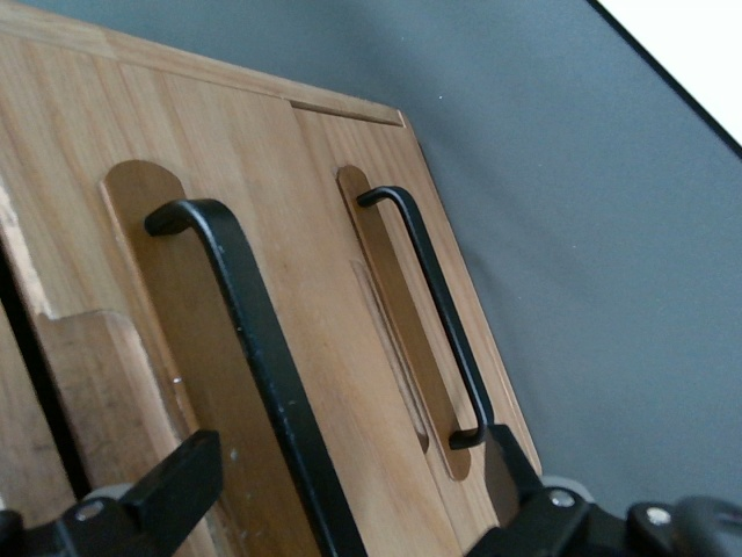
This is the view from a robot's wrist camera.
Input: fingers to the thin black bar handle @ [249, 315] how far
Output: 2.1 in.
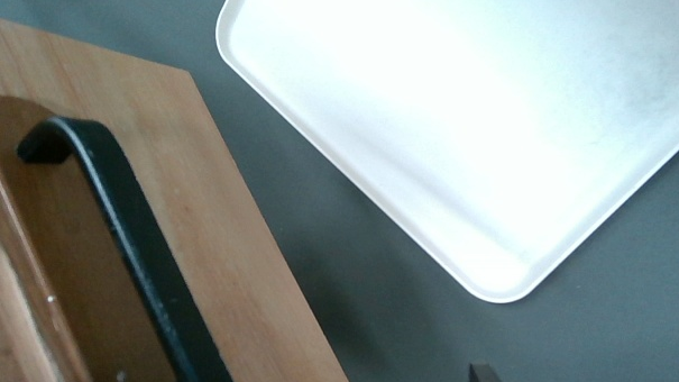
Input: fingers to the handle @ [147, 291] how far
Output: 2.8 in.
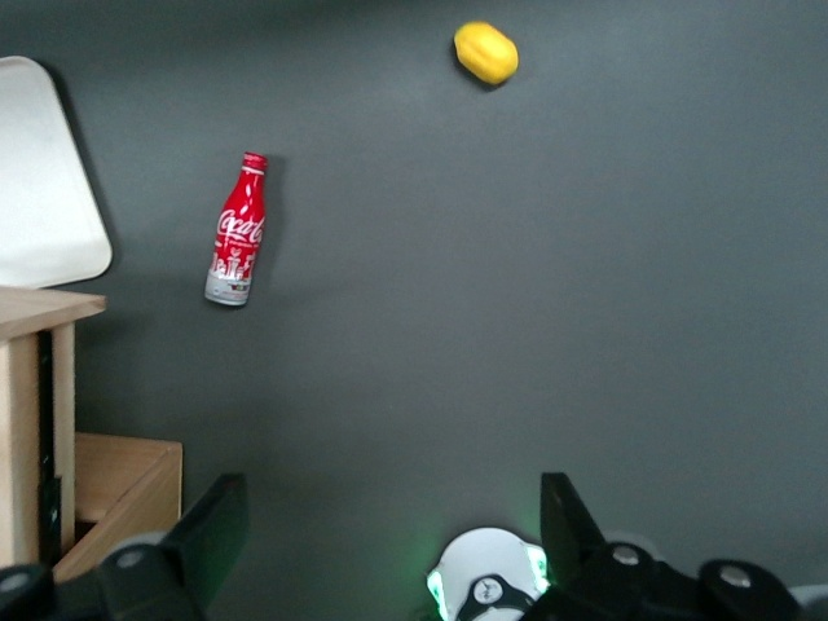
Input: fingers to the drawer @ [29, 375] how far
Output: 16.7 in.
